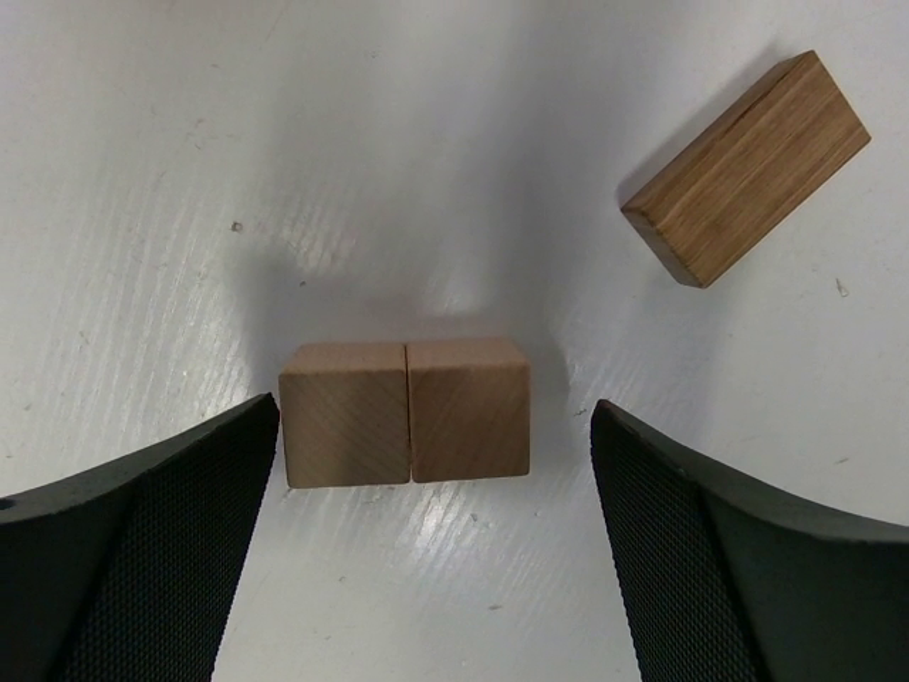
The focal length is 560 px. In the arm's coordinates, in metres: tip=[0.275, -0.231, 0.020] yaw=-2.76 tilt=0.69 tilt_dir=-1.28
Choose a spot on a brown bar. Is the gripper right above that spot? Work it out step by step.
Brown bar: at (747, 168)
Going straight down, the gripper lands at: (430, 410)
Error right in the image ≈ 0.084 m
Error up in the image ≈ 0.063 m
Image right, in the arm's axes = (cos(yaw), sin(yaw)) = (cos(-2.76), sin(-2.76)) = (-0.928, -0.372)
Image up, in the arm's axes = (-sin(yaw), cos(yaw)) = (0.372, -0.928)
Move = error right · image right + error up · image up = 0.084 · (-0.928, -0.372) + 0.063 · (0.372, -0.928) = (-0.055, -0.090) m
New position = tip + move = (0.275, -0.231) + (-0.055, -0.090) = (0.220, -0.321) m
Distance to move = √((-0.055)² + (-0.090)²) = 0.105 m
Lined up (within 0.02 m)? 0.105 ≥ 0.02, so no
